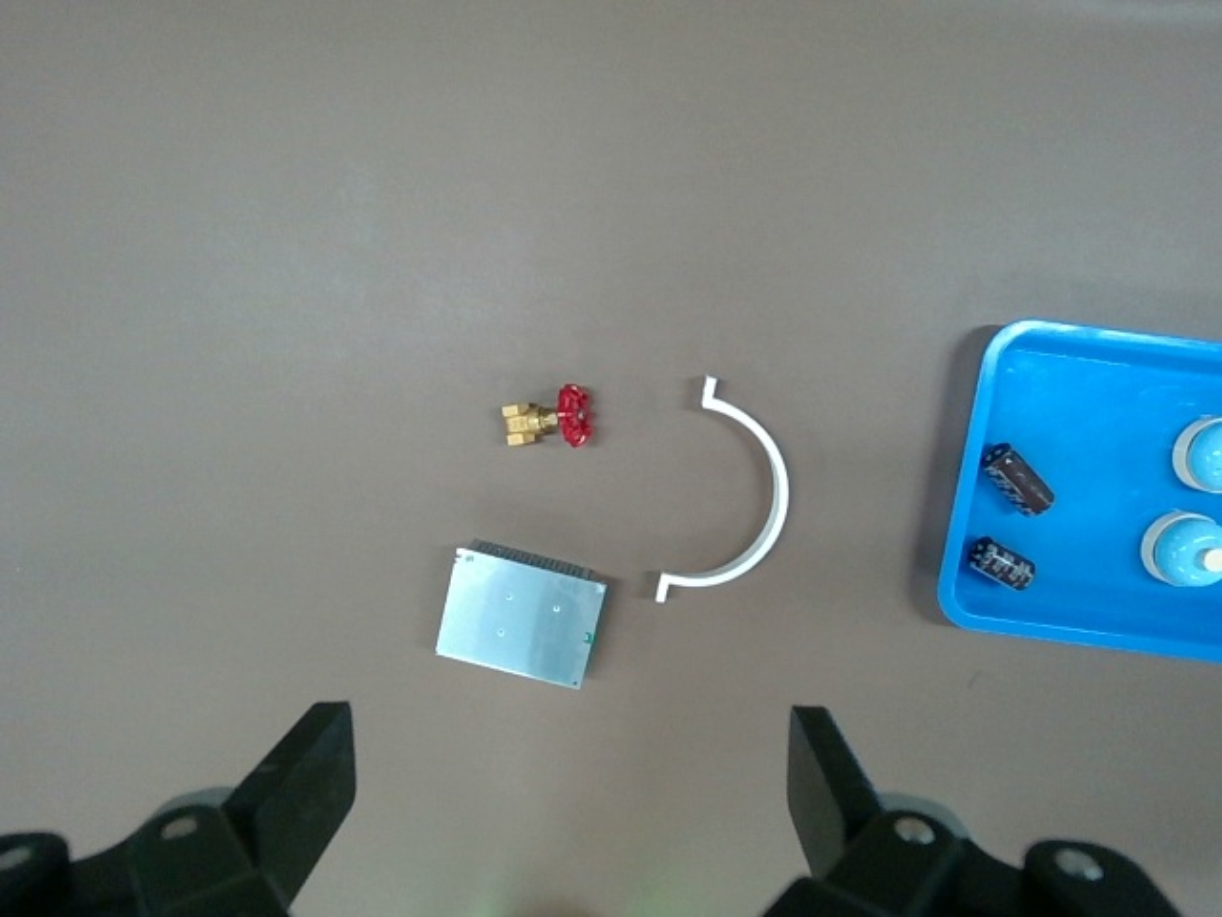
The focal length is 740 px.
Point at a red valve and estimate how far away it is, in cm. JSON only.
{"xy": [575, 411], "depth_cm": 60.5}
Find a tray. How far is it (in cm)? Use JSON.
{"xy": [1093, 402], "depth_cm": 62.9}
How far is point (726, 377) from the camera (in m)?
0.635
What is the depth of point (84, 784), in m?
0.707
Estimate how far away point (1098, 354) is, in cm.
61.9
